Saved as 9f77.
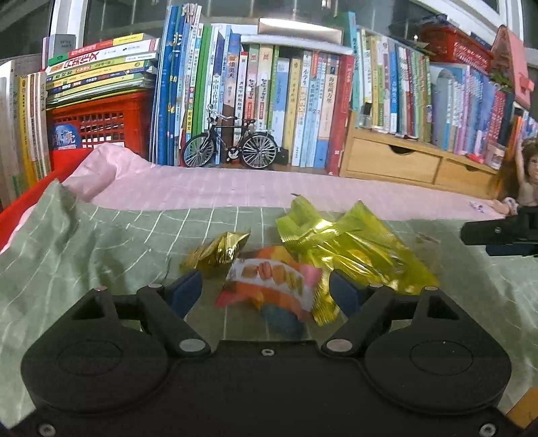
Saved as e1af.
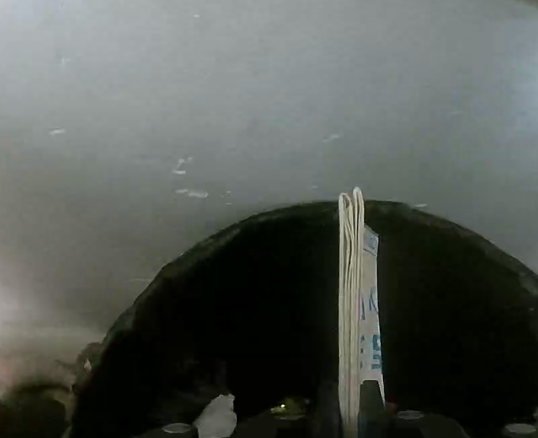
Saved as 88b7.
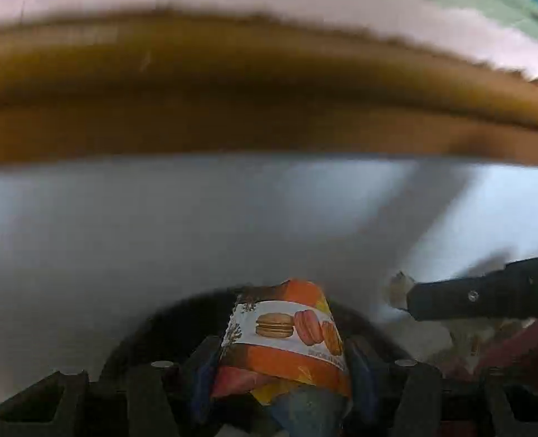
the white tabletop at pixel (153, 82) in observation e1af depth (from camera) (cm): 16.3
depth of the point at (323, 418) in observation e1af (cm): 10.1
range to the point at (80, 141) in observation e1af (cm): 18.9
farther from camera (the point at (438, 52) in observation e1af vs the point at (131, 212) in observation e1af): point at (131, 212) in observation e1af
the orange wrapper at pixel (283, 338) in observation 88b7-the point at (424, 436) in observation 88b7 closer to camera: point at (424, 436) in observation 88b7
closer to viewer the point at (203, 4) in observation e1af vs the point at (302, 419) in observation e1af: point at (302, 419) in observation e1af
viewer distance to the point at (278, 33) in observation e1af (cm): 14.5
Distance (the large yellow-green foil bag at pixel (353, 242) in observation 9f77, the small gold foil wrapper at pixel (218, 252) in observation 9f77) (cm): 10.9
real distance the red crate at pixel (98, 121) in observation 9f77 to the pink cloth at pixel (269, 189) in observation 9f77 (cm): 33.2
